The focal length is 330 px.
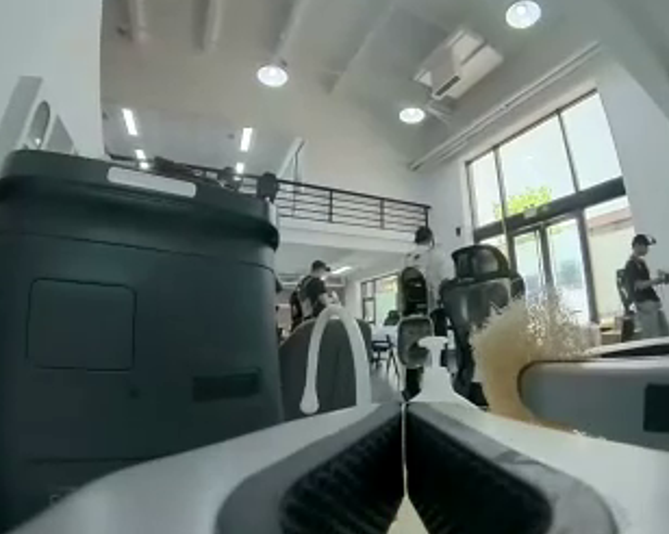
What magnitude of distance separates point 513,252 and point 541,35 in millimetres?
3950

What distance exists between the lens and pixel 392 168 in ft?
22.673

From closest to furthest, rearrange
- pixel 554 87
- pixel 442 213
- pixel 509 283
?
pixel 509 283, pixel 554 87, pixel 442 213

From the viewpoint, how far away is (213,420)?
1.691ft

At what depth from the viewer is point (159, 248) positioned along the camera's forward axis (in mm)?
507

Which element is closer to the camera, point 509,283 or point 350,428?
point 350,428

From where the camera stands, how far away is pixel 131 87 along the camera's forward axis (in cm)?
483.4

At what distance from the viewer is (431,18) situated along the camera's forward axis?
4078 mm

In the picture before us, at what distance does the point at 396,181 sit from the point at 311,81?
2765mm

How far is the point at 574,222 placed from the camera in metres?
4.429

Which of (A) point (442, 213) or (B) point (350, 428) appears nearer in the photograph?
(B) point (350, 428)

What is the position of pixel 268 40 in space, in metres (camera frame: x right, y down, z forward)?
(-1.272, -3.848, 4.944)

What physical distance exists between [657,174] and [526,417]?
5.175m

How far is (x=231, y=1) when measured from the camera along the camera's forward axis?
4.142m

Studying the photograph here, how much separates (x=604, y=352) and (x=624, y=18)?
2.336 m

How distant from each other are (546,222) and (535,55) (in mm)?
2912

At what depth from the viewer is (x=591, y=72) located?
3.587m

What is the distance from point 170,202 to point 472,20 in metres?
5.571

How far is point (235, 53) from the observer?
5.229 m

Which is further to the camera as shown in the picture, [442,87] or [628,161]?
[442,87]

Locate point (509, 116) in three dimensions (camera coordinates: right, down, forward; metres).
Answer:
(3.163, -2.811, 5.093)

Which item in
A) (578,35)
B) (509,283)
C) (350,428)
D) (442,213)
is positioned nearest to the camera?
(350,428)

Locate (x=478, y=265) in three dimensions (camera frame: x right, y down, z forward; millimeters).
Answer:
(698, 1, 1486)
